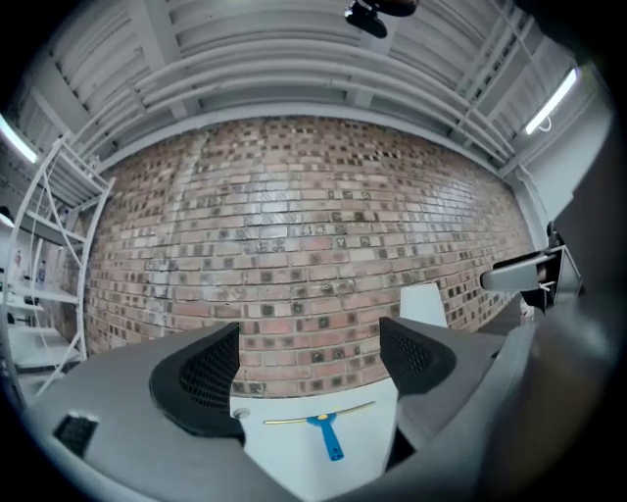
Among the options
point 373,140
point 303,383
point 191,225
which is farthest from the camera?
point 373,140

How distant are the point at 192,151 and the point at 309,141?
30.40 inches

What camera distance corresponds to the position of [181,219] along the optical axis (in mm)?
568

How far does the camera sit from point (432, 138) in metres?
1.088

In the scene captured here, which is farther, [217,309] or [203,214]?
[203,214]

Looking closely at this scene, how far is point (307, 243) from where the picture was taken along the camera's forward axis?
1.952ft

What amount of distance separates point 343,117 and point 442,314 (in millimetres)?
1420

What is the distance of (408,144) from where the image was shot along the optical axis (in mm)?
947

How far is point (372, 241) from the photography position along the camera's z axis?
628 mm

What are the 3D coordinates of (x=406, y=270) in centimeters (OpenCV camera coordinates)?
(42.6, 9.2, 60.5)

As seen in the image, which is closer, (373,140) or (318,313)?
(318,313)

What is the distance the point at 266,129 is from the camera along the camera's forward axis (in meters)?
0.803

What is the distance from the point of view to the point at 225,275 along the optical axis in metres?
0.524

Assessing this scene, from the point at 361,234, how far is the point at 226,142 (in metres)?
0.985

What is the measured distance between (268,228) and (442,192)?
1.173 m

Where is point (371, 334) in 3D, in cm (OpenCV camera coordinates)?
(23.3, 33.3, 51.1)

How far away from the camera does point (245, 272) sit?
536 mm

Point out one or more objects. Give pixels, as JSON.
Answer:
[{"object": "squeegee", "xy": [326, 431]}]
